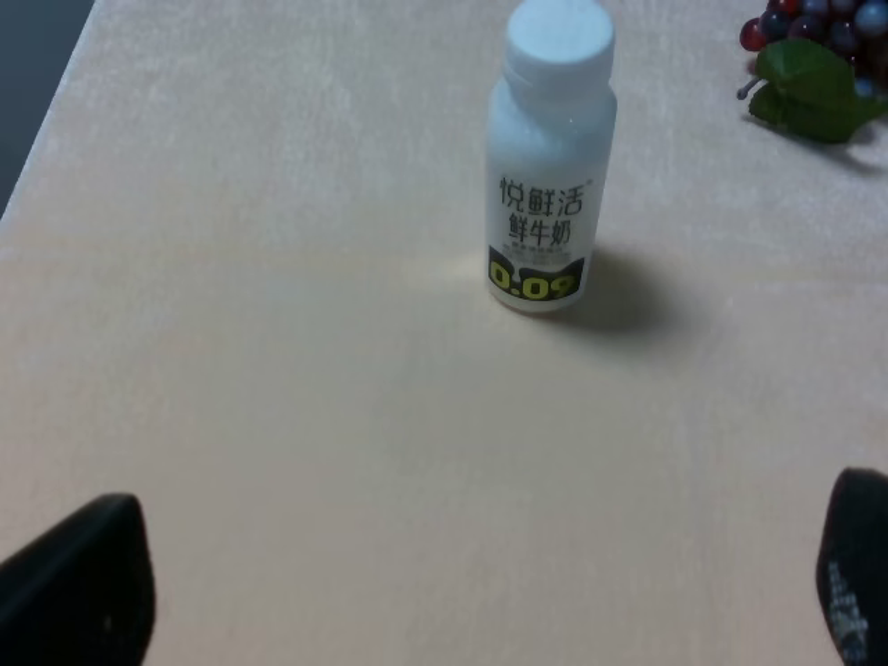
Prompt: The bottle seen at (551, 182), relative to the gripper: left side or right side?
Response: right

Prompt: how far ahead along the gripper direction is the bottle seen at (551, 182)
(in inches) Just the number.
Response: 8.8

